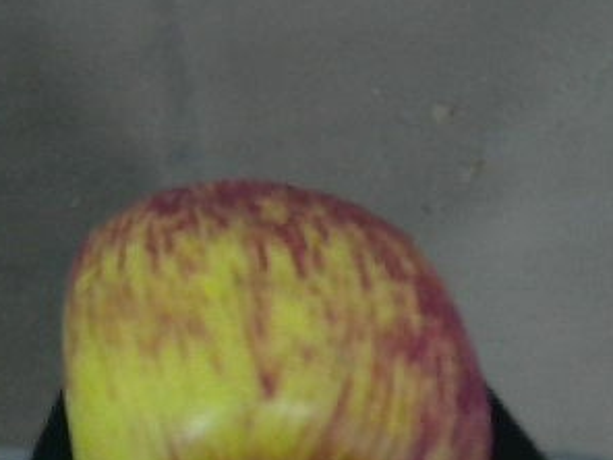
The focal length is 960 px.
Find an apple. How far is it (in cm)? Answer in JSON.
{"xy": [280, 400], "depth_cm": 11.3}
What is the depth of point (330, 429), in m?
0.112
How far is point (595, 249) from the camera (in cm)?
18.3
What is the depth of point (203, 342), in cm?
11.7
